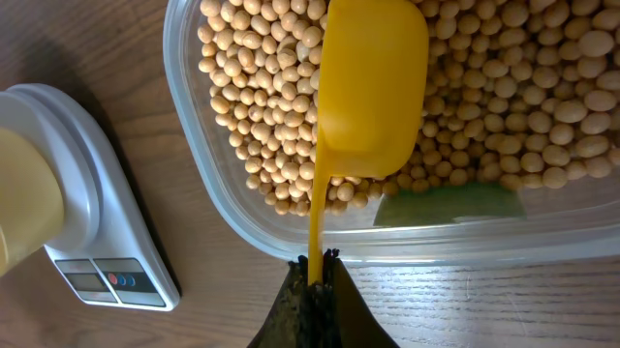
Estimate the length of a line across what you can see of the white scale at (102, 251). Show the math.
Physical size ≈ 21.5 cm
Edges: (26, 84), (128, 307)
Size in the image = √((128 − 26)² + (307 − 84)²) = 245 px
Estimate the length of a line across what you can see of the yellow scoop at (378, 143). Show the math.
Physical size ≈ 2.9 cm
Edges: (317, 138), (413, 146)
Size in the image = √((413 − 317)² + (146 − 138)²) = 96 px
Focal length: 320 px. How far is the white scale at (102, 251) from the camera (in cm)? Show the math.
Depth = focal length × physical size / size in the image = 320 × 21.5 / 245 = 28.1 cm
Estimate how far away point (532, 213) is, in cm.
9.3
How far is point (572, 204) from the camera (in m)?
0.090
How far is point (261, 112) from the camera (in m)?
0.124
